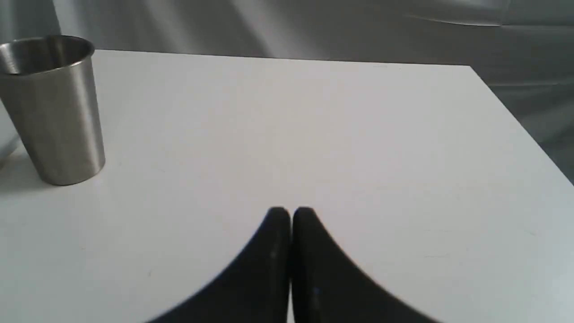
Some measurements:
Camera-to-pixel (84, 136) range (metres)? ~0.378 meters
Does the camera see pixel (337, 146) from a shorter distance than pixel (140, 211)? Yes or no? No
which one closer to camera, pixel (273, 194) or the cup at (53, 107)? The cup at (53, 107)
Of pixel (110, 96) and pixel (225, 295), which one is farther from the camera? Pixel (110, 96)
please estimate depth for pixel (264, 276)
(Unit: metres) ~0.080 meters
